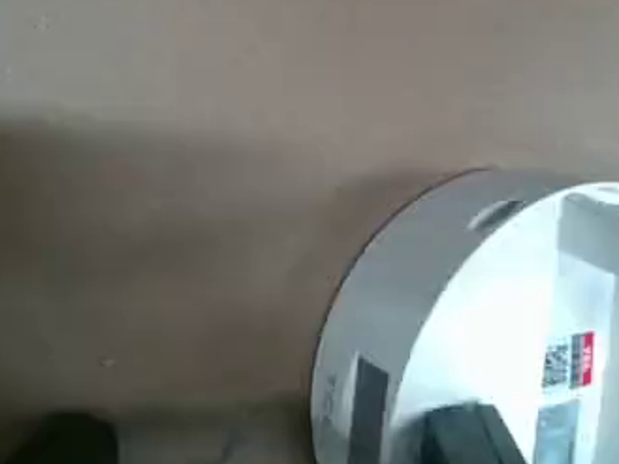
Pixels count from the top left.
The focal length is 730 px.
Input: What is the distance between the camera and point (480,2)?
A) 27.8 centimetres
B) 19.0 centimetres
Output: B
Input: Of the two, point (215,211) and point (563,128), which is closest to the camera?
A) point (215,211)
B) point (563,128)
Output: A
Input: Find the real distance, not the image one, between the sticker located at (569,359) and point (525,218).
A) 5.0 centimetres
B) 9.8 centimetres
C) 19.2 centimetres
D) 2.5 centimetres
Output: A
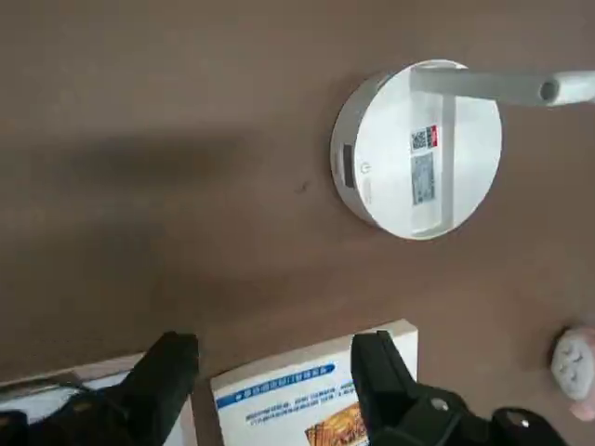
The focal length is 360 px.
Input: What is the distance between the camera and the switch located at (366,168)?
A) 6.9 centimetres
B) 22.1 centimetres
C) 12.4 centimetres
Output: B
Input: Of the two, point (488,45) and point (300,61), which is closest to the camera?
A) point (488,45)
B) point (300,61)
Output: B
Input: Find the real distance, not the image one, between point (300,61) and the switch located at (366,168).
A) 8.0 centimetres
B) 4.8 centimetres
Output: A
